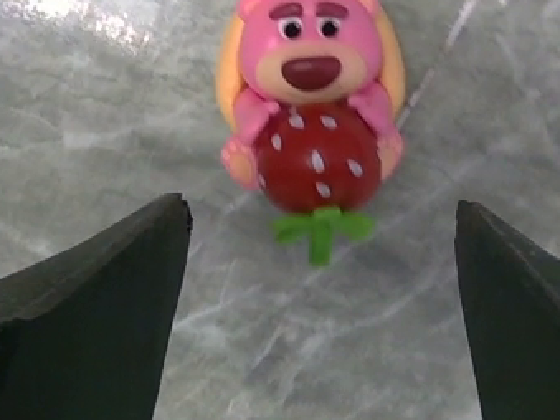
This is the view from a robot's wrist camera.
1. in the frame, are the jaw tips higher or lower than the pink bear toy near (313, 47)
lower
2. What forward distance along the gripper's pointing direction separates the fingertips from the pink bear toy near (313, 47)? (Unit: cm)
3.4 cm
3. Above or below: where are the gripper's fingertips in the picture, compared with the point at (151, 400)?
above
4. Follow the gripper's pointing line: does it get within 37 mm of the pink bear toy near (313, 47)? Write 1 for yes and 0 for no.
1
